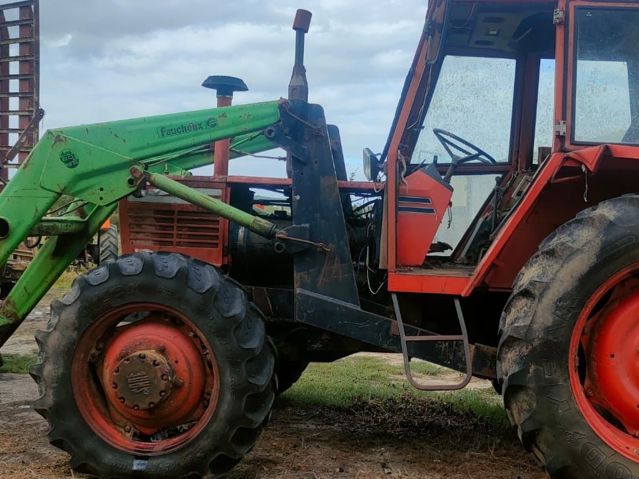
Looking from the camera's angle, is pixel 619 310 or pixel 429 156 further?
pixel 429 156

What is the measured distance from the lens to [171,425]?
347 cm

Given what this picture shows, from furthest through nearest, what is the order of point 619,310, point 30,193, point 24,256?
point 24,256 → point 30,193 → point 619,310

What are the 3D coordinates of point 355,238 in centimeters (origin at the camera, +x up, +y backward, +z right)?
(1, -421, 23)

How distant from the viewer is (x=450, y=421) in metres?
4.58

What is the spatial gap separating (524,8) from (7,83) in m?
9.63

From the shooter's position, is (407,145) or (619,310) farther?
(407,145)

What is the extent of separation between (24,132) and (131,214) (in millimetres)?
6555

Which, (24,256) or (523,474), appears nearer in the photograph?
(523,474)

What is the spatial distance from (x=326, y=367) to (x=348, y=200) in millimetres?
3147

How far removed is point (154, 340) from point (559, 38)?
8.25ft

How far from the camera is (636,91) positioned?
3.46 meters

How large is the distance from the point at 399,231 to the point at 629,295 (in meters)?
1.22

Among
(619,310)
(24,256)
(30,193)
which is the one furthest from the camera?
(24,256)

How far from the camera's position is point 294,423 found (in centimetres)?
459

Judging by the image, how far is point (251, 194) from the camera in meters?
4.32

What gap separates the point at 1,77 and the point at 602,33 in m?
10.2

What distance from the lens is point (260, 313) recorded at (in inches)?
136

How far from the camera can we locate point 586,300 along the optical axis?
2.82m

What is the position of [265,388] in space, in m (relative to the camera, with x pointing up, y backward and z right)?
(-0.72, -3.29, -0.25)

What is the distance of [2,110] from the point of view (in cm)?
1102

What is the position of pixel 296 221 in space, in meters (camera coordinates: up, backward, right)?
(0.10, -3.74, -0.12)

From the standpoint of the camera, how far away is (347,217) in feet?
14.1
